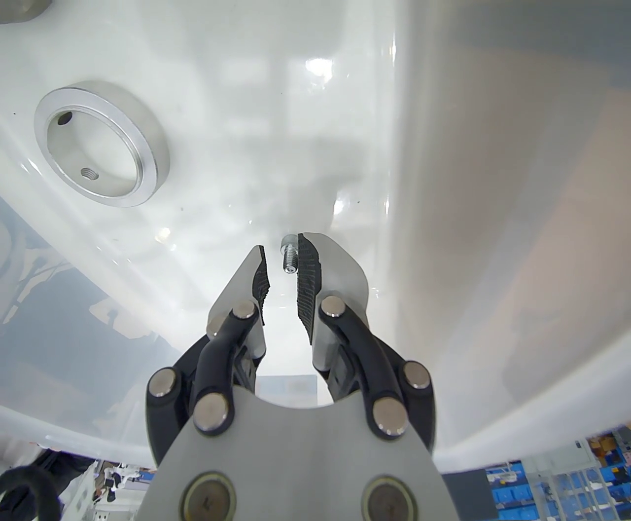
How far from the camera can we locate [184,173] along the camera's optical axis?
0.113m

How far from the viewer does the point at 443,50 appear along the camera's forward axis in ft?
0.220

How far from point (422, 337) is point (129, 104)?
0.559 ft

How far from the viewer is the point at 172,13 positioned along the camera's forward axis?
73mm

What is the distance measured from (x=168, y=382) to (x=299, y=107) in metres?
0.104

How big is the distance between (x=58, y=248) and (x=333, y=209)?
168mm

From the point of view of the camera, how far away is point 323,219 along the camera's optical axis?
0.421 ft

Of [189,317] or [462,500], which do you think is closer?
[189,317]

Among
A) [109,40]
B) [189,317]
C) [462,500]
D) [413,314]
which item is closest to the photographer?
[109,40]

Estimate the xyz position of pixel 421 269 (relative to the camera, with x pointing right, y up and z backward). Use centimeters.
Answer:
(6.0, -0.9, -11.7)

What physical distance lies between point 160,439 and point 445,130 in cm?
12.5

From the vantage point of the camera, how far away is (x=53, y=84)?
87 mm

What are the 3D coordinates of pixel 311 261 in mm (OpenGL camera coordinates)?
(4, -4, -105)

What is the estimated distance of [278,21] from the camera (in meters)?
0.074

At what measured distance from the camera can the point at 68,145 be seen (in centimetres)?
9.8

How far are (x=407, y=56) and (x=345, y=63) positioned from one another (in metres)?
0.022

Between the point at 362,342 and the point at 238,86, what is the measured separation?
101 millimetres

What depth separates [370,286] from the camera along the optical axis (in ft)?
0.543

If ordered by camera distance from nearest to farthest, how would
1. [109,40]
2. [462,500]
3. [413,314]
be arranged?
[109,40]
[413,314]
[462,500]

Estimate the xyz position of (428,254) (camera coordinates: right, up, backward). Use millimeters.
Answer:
(57, -1, -105)

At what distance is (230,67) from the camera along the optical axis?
0.083 metres

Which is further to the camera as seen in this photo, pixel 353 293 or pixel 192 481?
pixel 353 293
